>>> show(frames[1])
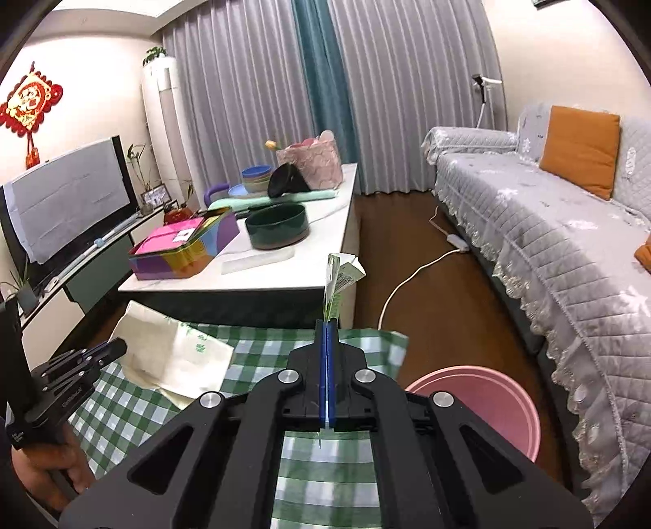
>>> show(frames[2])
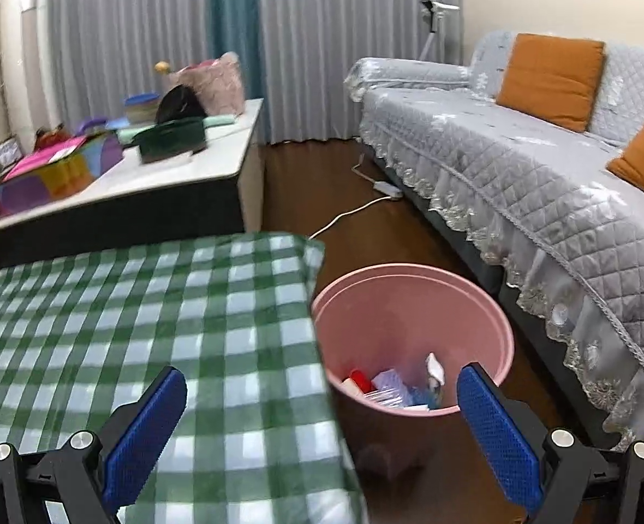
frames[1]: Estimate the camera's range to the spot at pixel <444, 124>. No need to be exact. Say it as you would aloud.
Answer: one hundred sixty-eight centimetres
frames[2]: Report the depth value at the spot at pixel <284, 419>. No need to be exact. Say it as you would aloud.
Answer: twenty-five centimetres
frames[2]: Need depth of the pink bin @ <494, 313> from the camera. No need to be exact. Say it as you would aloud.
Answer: thirty-nine centimetres
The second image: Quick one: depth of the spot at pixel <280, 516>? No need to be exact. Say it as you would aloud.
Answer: eighteen centimetres
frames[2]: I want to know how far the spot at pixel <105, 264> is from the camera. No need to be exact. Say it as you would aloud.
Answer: forty-five centimetres
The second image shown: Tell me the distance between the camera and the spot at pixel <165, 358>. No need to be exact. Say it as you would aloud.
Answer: thirty centimetres
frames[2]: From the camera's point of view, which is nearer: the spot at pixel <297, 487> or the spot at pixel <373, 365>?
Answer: the spot at pixel <297, 487>
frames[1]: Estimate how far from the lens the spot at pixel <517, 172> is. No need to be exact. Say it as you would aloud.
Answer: eighty-three centimetres
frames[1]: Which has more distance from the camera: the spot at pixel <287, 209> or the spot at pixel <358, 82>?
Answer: the spot at pixel <358, 82>
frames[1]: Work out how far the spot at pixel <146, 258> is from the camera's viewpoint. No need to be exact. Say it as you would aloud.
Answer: forty-seven centimetres
